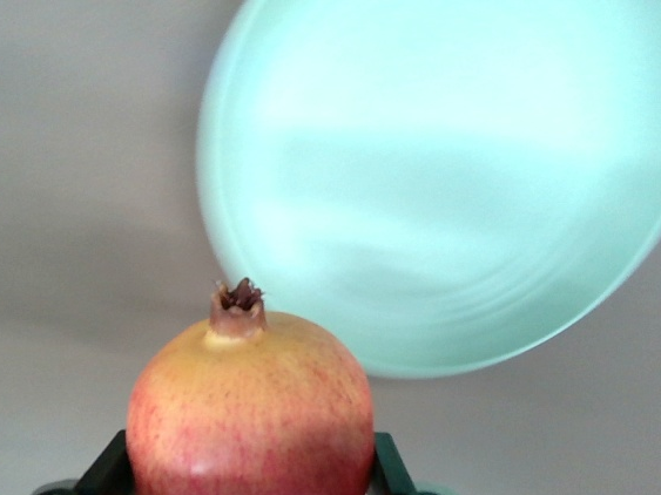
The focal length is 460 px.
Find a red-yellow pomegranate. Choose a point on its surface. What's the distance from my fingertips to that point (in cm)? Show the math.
Where the fingertips would meet: pixel (258, 448), depth ≈ 16.4 cm
Red-yellow pomegranate: pixel (250, 425), depth ≈ 11.8 cm
Ahead = object depth − fingertip depth = 11.8 − 16.4 = -4.6 cm
Right of the fingertips ≈ 0.1 cm
Down from the fingertips ≈ -2.3 cm
Total distance = √(ahead² + right² + down²) = √((-4.6)² + 0.1² + (-2.3)²) = 5.1 cm
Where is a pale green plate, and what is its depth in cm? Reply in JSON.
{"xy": [430, 175], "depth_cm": 23.4}
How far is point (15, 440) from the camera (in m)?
0.30
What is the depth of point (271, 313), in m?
0.15
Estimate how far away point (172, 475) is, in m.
0.12
